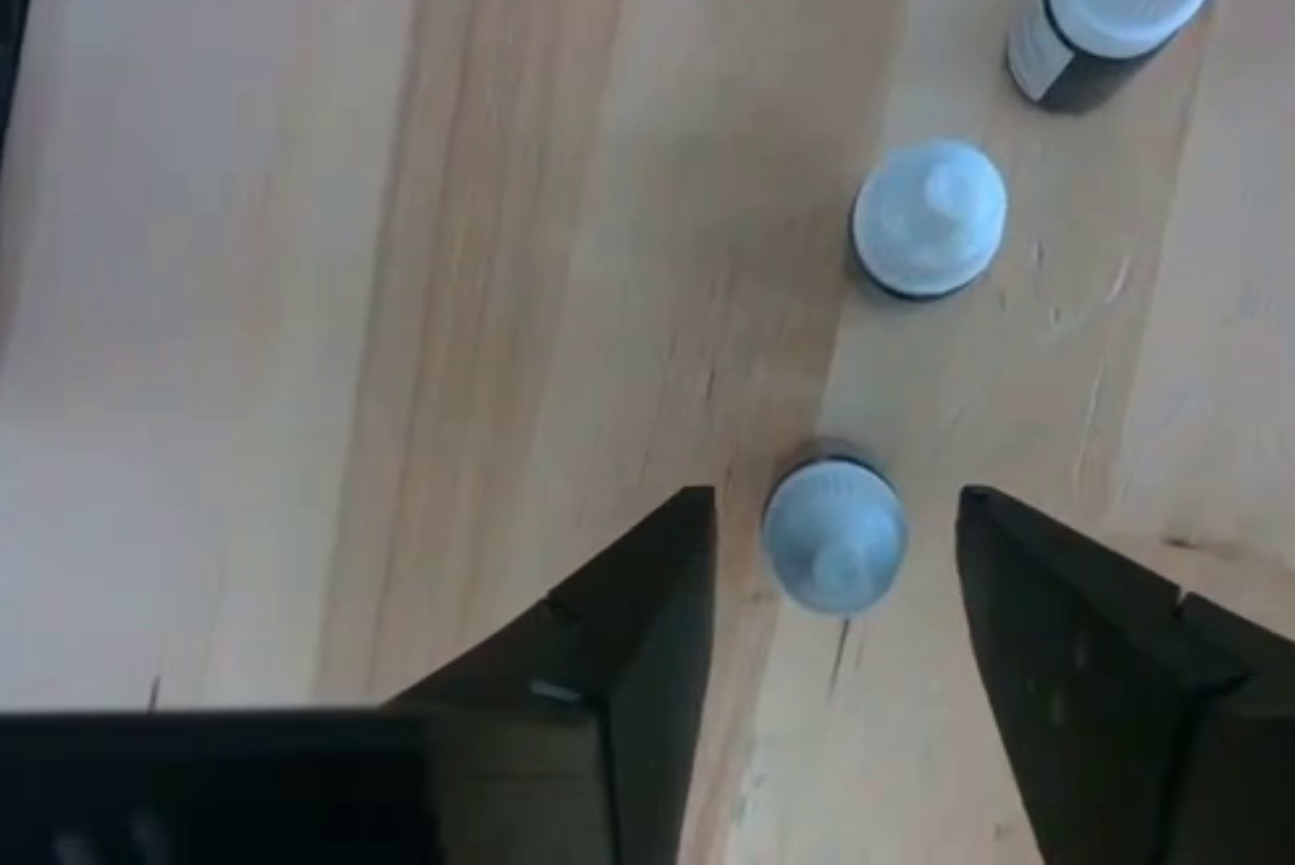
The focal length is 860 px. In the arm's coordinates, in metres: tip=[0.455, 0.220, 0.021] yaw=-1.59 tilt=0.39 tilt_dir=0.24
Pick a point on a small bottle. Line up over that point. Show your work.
Small bottle: at (931, 195)
Where the gripper would land: (860, 536)
Error right in the image ≈ 0.007 m
Error up in the image ≈ 0.039 m
Image right, in the arm's axes = (cos(yaw), sin(yaw)) = (cos(-1.59), sin(-1.59)) = (-0.019, -1.000)
Image up, in the arm's axes = (-sin(yaw), cos(yaw)) = (1.000, -0.019)
Move = error right * image right + error up * image up = 0.007 * (-0.019, -1.000) + 0.039 * (1.000, -0.019) = (0.039, -0.008) m
Goal = tip + move = (0.455, 0.220) + (0.039, -0.008) = (0.494, 0.212) m
Length of the move = sqrt(0.039^2 + (-0.008)^2) = 0.040 m
Already lined up (within 0.02 m)? 0.040 >= 0.02, so no
